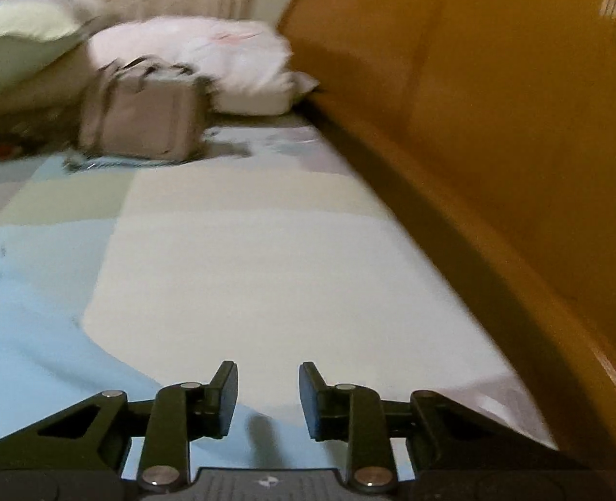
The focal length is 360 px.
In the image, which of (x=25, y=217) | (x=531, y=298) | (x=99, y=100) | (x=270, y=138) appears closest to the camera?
(x=531, y=298)

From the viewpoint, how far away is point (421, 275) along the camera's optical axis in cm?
33.8

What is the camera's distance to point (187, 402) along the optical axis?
8.1 cm

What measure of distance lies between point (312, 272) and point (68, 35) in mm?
509

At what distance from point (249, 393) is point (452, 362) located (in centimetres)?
15.2

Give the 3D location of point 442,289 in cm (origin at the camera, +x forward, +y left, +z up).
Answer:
(32.6, -12.8, -3.5)

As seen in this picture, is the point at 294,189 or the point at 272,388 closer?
the point at 272,388

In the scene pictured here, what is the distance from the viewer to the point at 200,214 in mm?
370

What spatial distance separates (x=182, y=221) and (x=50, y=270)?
142mm

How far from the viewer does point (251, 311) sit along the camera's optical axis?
0.262 m

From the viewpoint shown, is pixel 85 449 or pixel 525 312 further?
pixel 525 312

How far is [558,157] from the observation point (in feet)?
0.747

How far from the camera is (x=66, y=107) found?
547 millimetres

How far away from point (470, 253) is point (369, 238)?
11.3 centimetres

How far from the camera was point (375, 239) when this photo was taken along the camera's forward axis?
1.253ft

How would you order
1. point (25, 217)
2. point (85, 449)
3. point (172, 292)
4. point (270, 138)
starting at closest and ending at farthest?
point (85, 449), point (172, 292), point (25, 217), point (270, 138)

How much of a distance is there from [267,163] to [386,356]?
1.164ft

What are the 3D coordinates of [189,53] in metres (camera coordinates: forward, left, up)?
(0.594, 0.214, 0.386)

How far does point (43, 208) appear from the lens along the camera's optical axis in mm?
344

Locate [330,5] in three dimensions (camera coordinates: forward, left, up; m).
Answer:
(0.777, -0.075, 0.633)

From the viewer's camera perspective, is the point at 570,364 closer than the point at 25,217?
Yes

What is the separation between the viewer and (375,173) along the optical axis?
49.1 cm

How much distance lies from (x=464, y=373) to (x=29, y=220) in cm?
45.7
